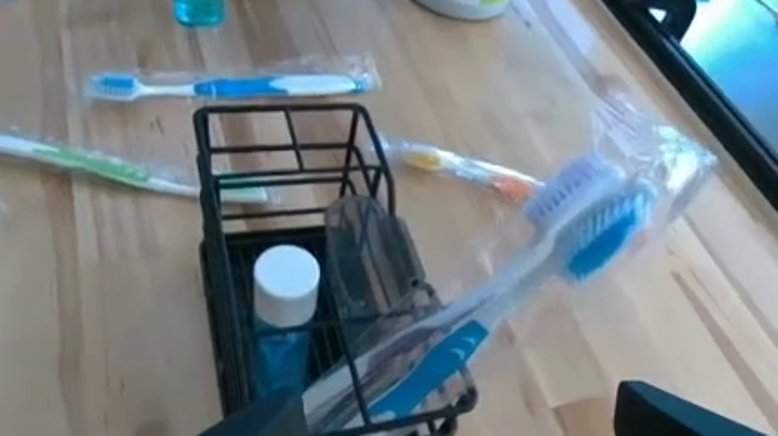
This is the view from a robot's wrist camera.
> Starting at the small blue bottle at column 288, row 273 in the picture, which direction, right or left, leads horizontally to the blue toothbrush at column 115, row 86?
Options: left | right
left
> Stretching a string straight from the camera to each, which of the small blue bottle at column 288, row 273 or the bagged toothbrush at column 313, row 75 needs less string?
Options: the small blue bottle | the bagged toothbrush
the small blue bottle
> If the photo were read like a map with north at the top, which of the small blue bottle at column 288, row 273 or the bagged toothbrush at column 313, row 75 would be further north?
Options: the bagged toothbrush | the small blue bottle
the bagged toothbrush
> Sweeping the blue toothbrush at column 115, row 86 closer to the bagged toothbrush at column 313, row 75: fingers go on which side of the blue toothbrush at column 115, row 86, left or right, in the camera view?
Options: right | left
left
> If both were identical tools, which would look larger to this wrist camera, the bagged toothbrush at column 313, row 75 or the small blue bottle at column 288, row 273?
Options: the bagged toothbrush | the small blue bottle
the small blue bottle
